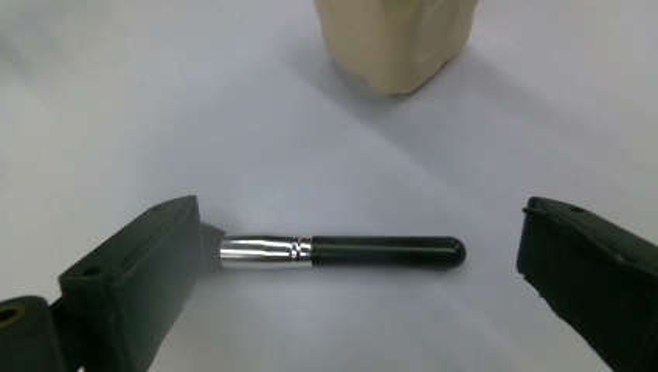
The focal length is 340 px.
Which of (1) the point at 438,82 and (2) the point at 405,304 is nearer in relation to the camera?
(2) the point at 405,304

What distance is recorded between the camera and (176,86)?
268 mm

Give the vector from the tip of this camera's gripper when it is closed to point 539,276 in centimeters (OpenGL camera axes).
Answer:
(4.3, -1.6, 3.0)

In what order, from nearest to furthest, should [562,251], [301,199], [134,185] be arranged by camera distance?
[562,251] < [301,199] < [134,185]

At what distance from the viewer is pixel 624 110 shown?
0.198m

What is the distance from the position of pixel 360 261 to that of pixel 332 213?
0.122 feet

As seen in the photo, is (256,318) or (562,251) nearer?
(562,251)

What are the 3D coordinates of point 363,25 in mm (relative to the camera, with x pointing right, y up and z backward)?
(19, 86, -180)

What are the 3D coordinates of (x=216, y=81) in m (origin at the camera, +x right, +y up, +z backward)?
(-0.087, 0.081, -0.263)

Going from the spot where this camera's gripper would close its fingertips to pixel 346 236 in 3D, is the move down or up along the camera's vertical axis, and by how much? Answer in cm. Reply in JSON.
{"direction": "down", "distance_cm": 2.1}

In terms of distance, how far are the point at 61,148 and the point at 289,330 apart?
231mm

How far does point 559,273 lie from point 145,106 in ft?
0.935

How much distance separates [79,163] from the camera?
0.251m

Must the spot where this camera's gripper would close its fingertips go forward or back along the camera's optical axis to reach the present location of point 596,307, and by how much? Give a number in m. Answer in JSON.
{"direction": "back", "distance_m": 0.045}

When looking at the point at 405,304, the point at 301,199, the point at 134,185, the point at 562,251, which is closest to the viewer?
the point at 562,251

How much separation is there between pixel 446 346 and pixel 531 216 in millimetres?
110

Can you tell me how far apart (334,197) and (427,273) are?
68 millimetres

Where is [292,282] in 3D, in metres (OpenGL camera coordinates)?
(-0.020, -0.055, -0.189)

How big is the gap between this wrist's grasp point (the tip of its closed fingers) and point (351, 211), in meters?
0.089

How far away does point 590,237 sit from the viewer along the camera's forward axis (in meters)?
0.068

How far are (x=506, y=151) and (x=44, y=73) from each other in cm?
38.6

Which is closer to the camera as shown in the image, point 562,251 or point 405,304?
point 562,251

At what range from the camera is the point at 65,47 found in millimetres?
314

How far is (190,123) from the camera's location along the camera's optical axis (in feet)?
0.818

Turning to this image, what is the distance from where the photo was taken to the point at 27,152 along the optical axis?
0.265 meters

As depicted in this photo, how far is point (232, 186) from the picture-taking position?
221 millimetres

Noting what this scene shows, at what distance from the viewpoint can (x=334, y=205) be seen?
204mm
